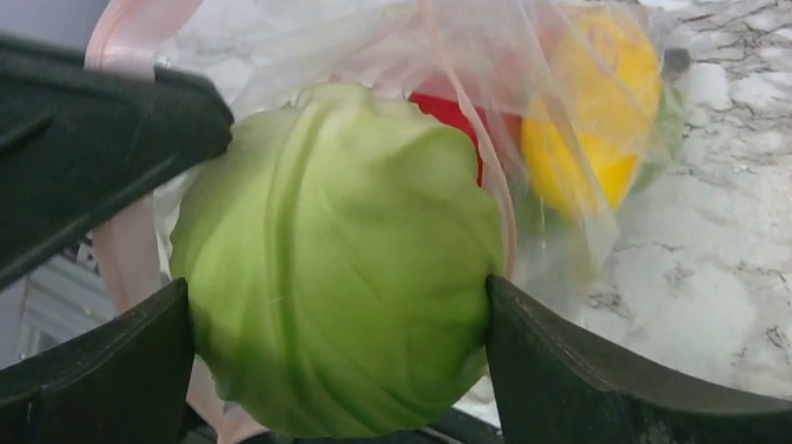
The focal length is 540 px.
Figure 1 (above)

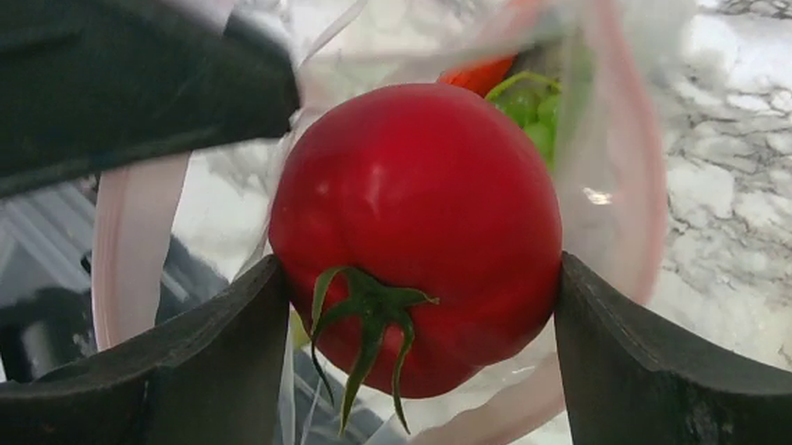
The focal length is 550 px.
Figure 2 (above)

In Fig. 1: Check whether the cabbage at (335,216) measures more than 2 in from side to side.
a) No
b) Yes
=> b) Yes
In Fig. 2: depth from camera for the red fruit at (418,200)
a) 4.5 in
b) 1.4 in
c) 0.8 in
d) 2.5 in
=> a) 4.5 in
